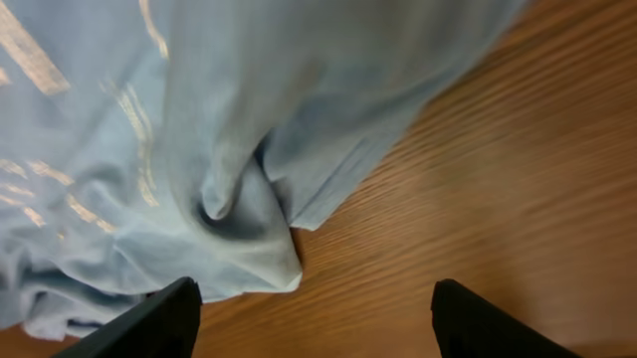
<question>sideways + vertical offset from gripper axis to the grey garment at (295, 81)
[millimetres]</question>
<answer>Left 11 millimetres and up 47 millimetres</answer>
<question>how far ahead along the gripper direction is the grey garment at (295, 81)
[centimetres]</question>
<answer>About 10.3 centimetres</answer>
